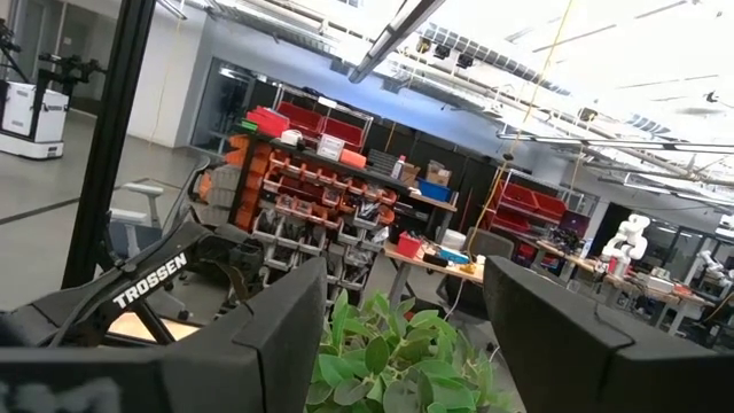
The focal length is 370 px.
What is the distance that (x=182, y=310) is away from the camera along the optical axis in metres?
2.232

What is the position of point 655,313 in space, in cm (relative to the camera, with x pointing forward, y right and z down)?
(359.7, 280.9, 103.0)

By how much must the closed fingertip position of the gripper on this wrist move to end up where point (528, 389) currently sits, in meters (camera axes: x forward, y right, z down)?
(-0.027, 0.025, 0.022)

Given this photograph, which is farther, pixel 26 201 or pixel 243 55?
pixel 243 55

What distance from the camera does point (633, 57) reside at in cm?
352.9

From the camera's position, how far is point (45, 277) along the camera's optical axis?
219.5 centimetres

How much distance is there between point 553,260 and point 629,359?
4.172m

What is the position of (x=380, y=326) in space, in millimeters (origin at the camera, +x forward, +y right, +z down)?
(369, 12, 117)

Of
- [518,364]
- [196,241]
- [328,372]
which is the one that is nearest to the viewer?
[518,364]

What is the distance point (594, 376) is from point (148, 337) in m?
0.912

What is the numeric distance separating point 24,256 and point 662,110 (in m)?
6.046

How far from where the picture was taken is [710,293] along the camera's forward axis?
4655mm

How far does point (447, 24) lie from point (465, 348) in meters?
4.137

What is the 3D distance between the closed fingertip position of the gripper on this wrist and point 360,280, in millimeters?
2383

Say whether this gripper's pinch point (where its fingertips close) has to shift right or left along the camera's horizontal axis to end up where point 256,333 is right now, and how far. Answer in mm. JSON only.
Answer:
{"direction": "left", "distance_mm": 29}

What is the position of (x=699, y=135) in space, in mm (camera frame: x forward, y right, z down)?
(4226, 3798, -833)

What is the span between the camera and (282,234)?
2.375 m

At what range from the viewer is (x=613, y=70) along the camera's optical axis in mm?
3854

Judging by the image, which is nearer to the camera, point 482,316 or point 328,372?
point 328,372

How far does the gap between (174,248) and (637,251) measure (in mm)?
3705

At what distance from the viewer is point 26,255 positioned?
92.41 inches

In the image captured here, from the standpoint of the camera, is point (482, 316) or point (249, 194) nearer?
point (249, 194)

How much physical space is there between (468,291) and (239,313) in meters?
3.069

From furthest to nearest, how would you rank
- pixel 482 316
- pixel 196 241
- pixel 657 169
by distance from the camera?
pixel 657 169, pixel 482 316, pixel 196 241

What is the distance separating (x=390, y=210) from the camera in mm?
2422

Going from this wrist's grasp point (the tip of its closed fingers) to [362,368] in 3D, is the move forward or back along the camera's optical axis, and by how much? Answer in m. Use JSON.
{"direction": "forward", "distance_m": 0.171}

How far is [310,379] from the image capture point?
0.292 feet
